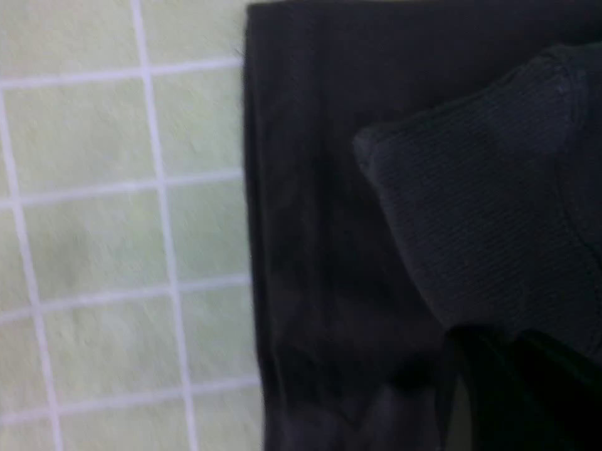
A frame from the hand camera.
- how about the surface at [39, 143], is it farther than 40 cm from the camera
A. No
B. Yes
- A. No
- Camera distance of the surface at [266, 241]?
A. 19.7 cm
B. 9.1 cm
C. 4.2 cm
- A. 19.7 cm
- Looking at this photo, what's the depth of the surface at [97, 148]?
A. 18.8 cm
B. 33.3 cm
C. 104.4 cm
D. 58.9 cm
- A. 18.8 cm
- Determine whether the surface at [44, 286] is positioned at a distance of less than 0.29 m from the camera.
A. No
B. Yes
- B. Yes
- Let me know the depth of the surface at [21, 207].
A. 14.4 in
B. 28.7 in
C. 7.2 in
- C. 7.2 in
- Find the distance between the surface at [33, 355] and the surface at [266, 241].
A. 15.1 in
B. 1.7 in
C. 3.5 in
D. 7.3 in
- C. 3.5 in
